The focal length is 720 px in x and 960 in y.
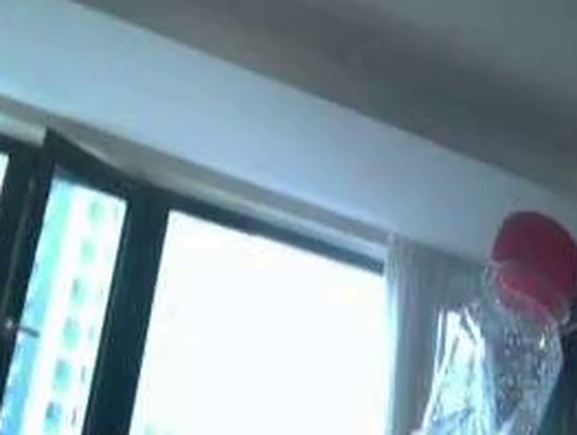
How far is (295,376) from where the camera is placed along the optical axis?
2858mm

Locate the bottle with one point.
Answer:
(501, 372)

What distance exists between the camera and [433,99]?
2259 millimetres

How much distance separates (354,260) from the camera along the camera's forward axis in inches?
117.98

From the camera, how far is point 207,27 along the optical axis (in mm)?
2166
